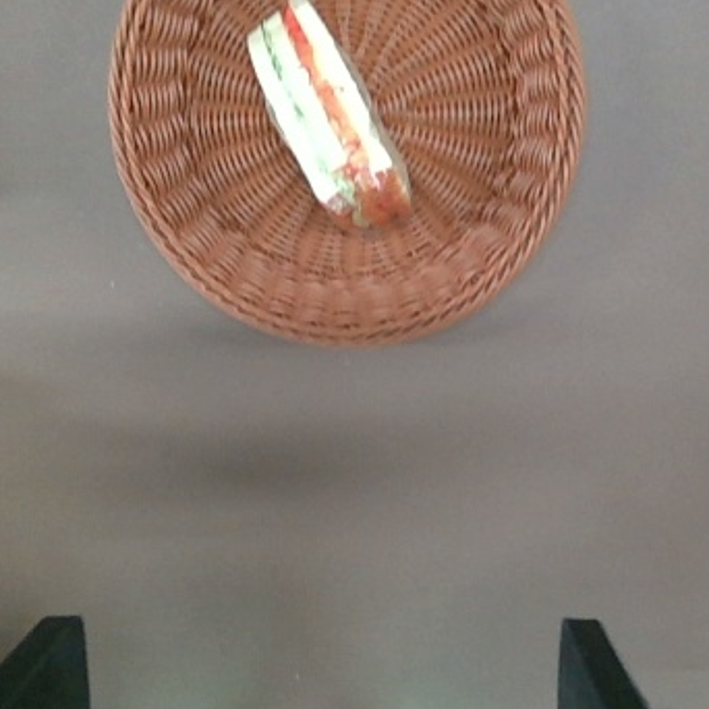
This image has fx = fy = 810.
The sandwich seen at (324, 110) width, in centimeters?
5.3 centimeters
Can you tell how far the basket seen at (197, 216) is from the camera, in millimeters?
545 millimeters
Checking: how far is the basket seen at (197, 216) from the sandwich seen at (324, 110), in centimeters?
13.7 centimeters
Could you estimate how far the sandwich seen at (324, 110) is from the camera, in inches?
17.9 inches
